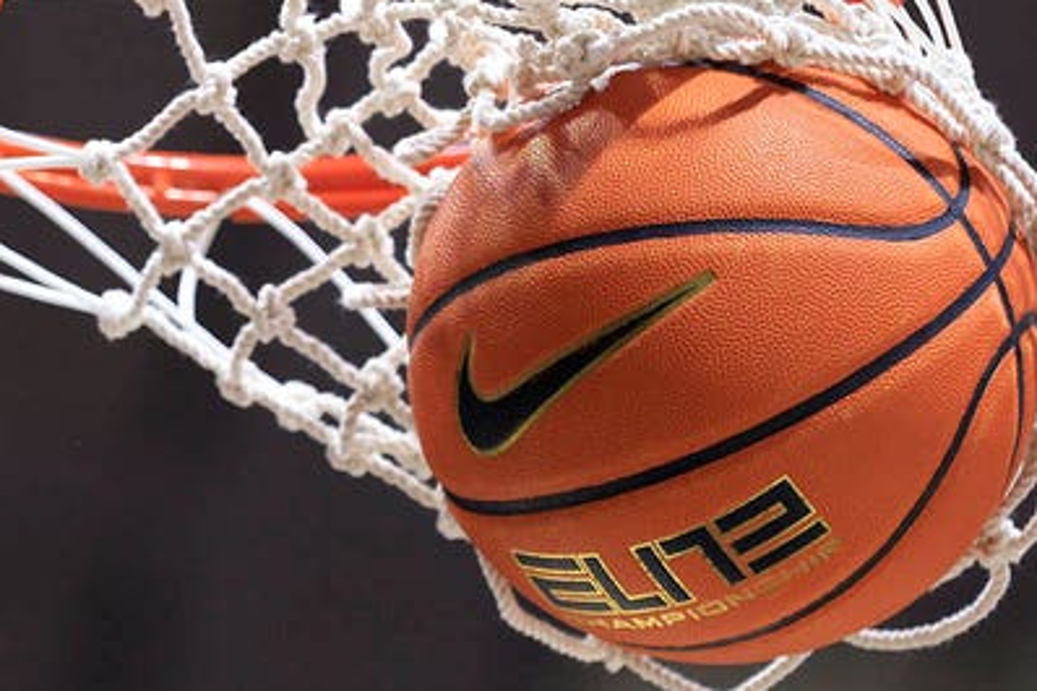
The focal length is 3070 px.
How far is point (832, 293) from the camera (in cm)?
114.1
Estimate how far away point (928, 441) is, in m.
1.164
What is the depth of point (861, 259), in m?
1.145
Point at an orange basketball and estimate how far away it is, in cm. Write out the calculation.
Position in the image: (723, 358)
Opposite edges: (410, 384), (1035, 332)
Span in pixels = √((1035 - 410)² + (384 - 332)²) = 627 px
Real span ≈ 23.8 cm
Depth = focal length × real span / span in pixels = 3070 × 23.8 / 627 = 116.5 cm
